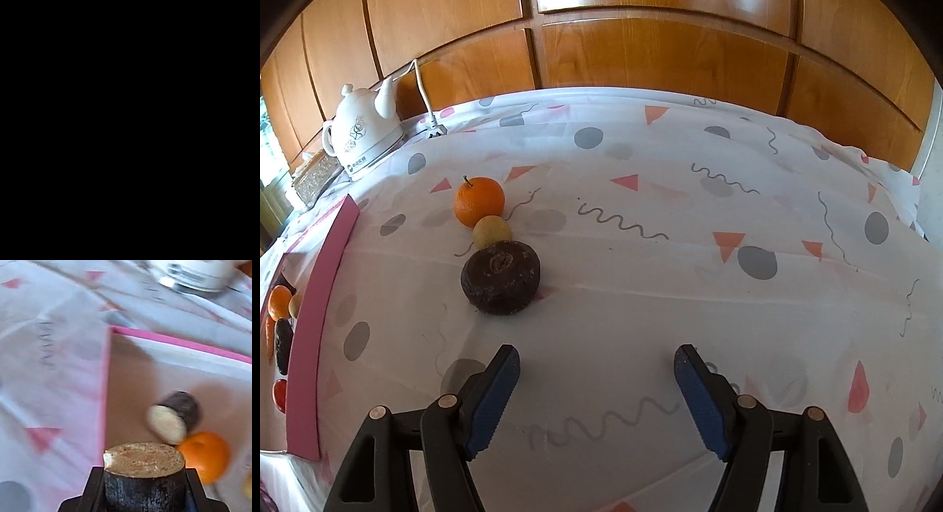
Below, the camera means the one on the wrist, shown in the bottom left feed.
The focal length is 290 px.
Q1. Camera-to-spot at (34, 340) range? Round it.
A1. 27 centimetres.

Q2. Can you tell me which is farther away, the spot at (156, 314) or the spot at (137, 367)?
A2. The spot at (156, 314).

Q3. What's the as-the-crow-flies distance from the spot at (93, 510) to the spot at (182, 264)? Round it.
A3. 40 centimetres.

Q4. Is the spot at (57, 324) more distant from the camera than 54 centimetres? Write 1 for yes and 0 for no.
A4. 0

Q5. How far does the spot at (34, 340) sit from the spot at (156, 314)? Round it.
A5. 16 centimetres.

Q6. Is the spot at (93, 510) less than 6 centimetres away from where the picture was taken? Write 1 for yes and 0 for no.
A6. 0

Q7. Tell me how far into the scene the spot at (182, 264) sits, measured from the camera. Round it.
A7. 40 centimetres.

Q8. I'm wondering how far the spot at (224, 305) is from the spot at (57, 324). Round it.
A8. 28 centimetres.

